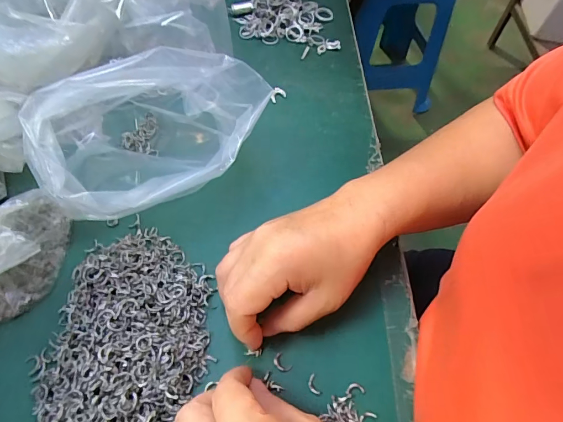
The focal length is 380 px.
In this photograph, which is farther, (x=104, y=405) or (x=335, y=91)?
(x=335, y=91)

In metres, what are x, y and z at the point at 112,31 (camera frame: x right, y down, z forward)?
(-0.181, -0.192, 0.406)

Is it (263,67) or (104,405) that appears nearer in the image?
(104,405)

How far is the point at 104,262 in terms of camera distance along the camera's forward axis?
285 mm

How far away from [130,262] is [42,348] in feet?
0.272

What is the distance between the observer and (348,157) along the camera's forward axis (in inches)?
14.83

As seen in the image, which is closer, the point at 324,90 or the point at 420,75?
the point at 324,90

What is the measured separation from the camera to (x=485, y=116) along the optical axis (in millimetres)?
291

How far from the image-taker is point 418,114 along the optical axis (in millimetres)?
1360

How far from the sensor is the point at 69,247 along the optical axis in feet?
1.021

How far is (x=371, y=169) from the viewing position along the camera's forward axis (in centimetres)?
37.1

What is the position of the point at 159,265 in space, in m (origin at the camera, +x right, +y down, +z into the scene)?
(-0.095, 0.042, 0.296)

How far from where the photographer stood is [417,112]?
53.48 inches

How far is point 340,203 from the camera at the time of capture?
0.843 ft

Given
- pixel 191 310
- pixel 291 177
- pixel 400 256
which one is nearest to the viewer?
pixel 191 310

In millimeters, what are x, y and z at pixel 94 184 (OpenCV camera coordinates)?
(-151, -22, 304)

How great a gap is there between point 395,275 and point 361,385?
0.296 feet

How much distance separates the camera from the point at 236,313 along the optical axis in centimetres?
22.6

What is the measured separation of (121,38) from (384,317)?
393mm

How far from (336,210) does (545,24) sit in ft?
4.534

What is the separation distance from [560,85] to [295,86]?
0.255 metres

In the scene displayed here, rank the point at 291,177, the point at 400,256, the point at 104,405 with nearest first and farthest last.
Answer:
the point at 104,405
the point at 400,256
the point at 291,177
